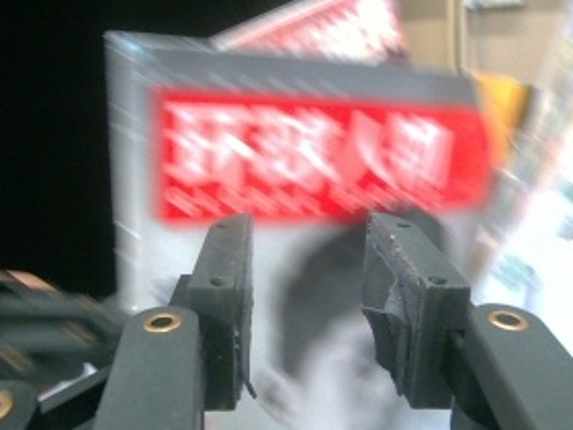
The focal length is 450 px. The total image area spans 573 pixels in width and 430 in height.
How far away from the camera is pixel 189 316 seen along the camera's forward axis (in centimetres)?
7.2

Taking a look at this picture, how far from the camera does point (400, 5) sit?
1.602m

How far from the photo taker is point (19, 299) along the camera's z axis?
171 mm

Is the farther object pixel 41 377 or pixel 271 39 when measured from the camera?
pixel 271 39

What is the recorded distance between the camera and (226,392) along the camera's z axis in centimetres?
8.0

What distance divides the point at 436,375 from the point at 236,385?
1.39 inches

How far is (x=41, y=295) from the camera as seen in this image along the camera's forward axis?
0.583 feet

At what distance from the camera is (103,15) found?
1003 mm

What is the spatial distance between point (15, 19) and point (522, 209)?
3.400ft

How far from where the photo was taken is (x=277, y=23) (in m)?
0.294

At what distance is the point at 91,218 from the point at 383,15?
98.2 cm

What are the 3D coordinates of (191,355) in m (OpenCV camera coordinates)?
(-0.014, 0.020, 0.063)

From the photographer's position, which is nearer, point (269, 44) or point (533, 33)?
point (269, 44)

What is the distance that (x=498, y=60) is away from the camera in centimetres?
149.8

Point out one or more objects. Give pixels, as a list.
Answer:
- blurred cover [297,179]

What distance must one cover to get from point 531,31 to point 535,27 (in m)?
0.016

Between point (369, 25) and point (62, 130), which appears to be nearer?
point (369, 25)

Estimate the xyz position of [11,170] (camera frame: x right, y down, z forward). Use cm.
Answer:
(-62.3, -10.0, 97.6)
